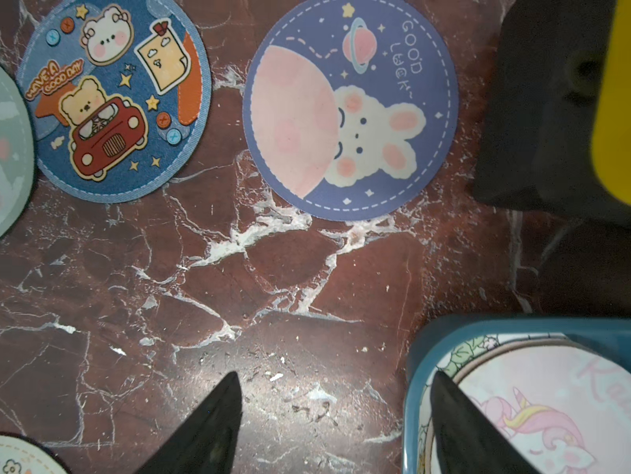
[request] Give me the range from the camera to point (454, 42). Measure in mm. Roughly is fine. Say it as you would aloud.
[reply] Two hundred eight millimetres.
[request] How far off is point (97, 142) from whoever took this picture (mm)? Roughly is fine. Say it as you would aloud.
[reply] Two hundred forty-eight millimetres.
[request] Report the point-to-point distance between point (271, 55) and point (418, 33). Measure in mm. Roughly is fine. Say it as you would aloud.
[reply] One hundred twenty-three millimetres.
